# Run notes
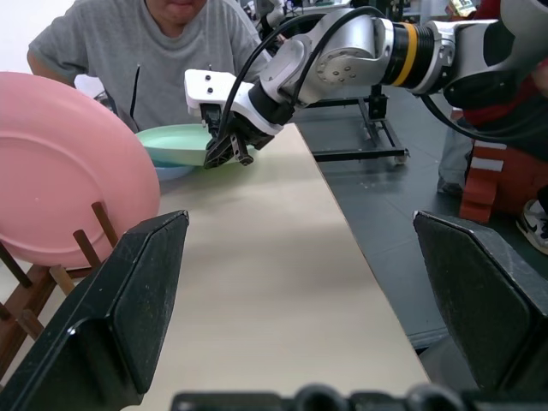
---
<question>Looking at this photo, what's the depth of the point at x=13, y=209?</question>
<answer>The point at x=13, y=209 appears at a camera distance of 11 inches.</answer>
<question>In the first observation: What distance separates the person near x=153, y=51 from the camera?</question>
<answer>The camera is separated from the person near x=153, y=51 by 34 inches.</answer>
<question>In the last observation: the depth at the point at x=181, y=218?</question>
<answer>The z-distance from the camera to the point at x=181, y=218 is 4 inches.</answer>
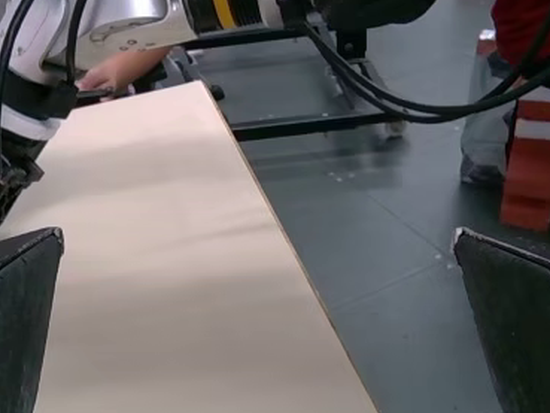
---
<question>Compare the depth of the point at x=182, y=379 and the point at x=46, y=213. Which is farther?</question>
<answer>Between the point at x=46, y=213 and the point at x=182, y=379, the one that lies farther from the camera is the point at x=46, y=213.</answer>
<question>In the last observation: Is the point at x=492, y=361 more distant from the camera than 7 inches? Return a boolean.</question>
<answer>False</answer>
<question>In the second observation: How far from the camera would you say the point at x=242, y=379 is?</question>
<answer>The camera depth at the point at x=242, y=379 is 11 inches.</answer>
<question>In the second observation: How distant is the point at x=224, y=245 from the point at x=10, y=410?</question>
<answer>The point at x=10, y=410 and the point at x=224, y=245 sit about 12 inches from each other.</answer>
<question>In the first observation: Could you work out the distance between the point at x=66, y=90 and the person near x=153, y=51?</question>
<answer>Going straight from the point at x=66, y=90 to the person near x=153, y=51 covers 28 inches.</answer>
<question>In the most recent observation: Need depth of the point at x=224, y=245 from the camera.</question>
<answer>From where the picture was taken, the point at x=224, y=245 is about 15 inches away.</answer>
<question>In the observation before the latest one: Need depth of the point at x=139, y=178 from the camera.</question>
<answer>As far as I can tell, the point at x=139, y=178 is 11 inches from the camera.</answer>
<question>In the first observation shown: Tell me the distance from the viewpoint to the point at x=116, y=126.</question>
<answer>Along the camera's viewing axis, the point at x=116, y=126 is 11 inches out.</answer>
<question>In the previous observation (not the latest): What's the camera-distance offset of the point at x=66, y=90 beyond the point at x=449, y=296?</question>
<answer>From the viewpoint, the point at x=66, y=90 is farther than the point at x=449, y=296 by approximately 6 inches.</answer>
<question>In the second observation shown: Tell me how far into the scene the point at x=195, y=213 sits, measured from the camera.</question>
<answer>Measured from the camera, the point at x=195, y=213 is 16 inches away.</answer>
